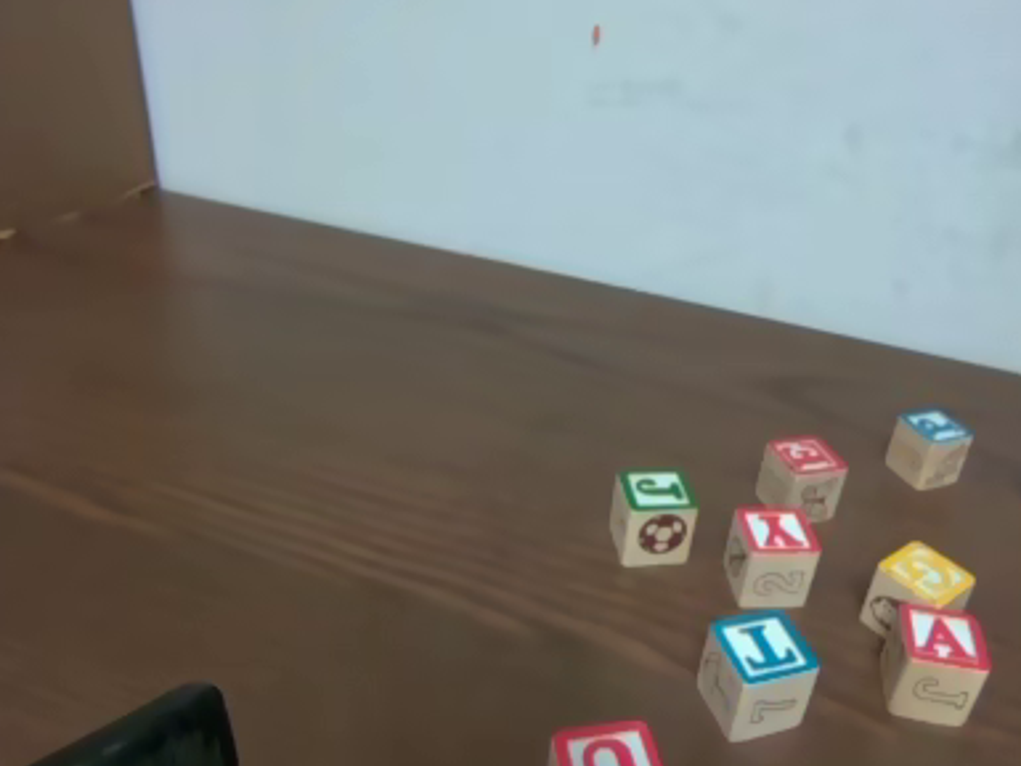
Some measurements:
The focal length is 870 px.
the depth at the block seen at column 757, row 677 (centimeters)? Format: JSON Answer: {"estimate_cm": 28.9}
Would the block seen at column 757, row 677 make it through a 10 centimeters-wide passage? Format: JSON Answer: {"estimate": true}
